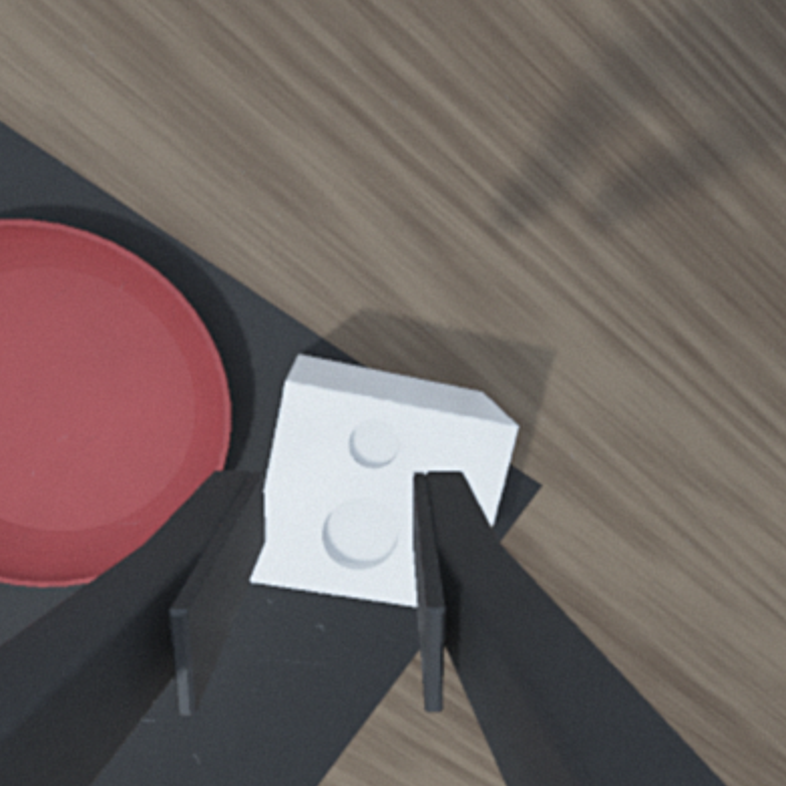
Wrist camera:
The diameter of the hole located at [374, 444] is 19 millimeters.
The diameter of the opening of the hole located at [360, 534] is 29 millimeters.
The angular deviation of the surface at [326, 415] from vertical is 90 degrees.
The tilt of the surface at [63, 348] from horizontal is 0 degrees.
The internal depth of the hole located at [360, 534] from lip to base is 5 millimeters.
